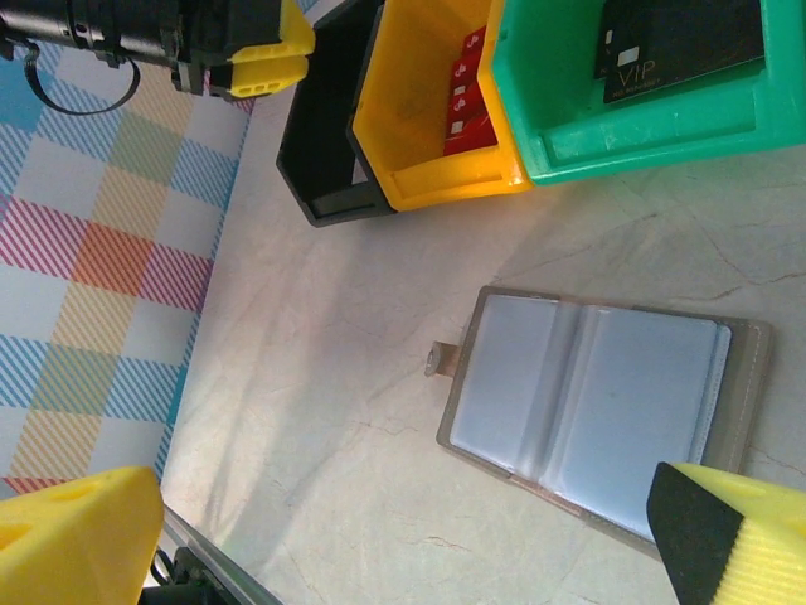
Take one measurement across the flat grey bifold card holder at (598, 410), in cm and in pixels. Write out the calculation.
Physical size ≈ 15.7 cm
Edge pixels: (447, 405), (748, 445)
Size in pixels = sqrt((748 - 447)^2 + (445 - 405)^2) = 304 px
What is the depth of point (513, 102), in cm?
24.8
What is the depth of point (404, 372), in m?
0.356
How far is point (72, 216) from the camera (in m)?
0.673
